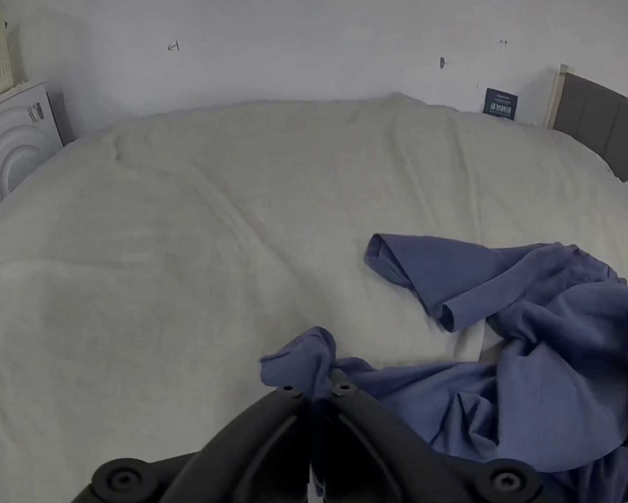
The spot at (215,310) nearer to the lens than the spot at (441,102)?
yes
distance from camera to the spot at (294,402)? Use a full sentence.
From where the picture was taken, the spot at (294,402) is about 79 mm away.
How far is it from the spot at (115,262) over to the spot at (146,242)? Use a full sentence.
The distance of the spot at (115,262) from the spot at (146,242) is about 43 mm.
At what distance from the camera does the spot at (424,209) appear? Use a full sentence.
The camera sees the spot at (424,209) at a depth of 310 mm.
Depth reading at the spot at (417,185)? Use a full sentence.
Measured from the camera, the spot at (417,185) is 350 mm away.
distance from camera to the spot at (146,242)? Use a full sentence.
The camera is separated from the spot at (146,242) by 266 mm.
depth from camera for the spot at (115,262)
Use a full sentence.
The spot at (115,262) sits 244 mm from the camera.
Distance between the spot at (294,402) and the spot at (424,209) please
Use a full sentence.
The 3D distance between the spot at (294,402) and the spot at (424,209) comes to 290 mm.
